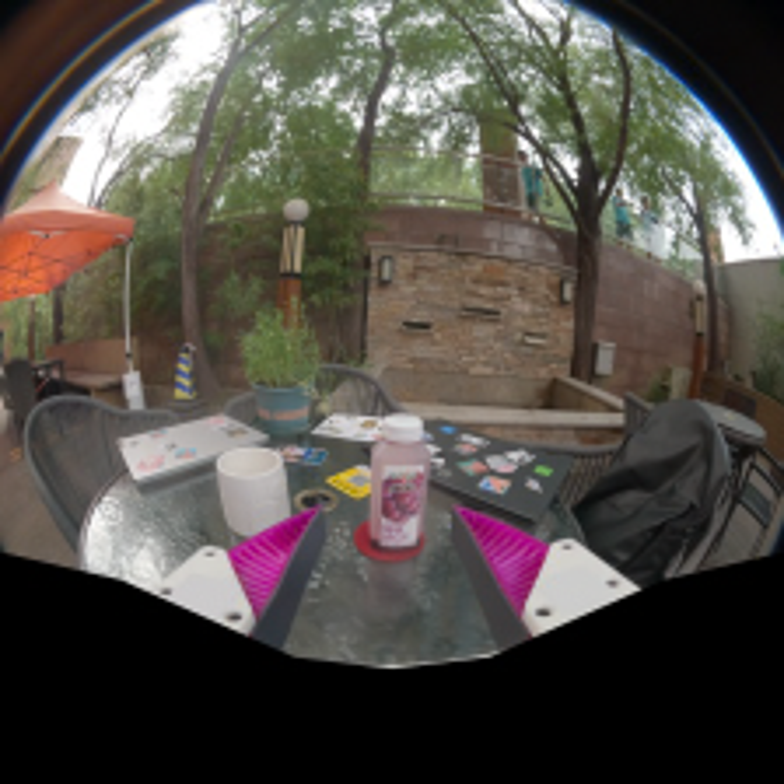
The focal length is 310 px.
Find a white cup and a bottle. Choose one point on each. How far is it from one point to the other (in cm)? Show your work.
White cup: at (250, 484), depth ≈ 31.3 cm
Bottle: at (400, 460), depth ≈ 30.4 cm
Offset across the image ≈ 17.7 cm
Depth offset = 31.3 - 30.4 = 0.9 cm
Straight-line distance = √(offset across the image² + depth offset²) = √(17.7² + 0.9²) = 17.7 cm
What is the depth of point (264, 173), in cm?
241.1
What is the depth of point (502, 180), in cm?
269.6
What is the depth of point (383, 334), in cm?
315.8
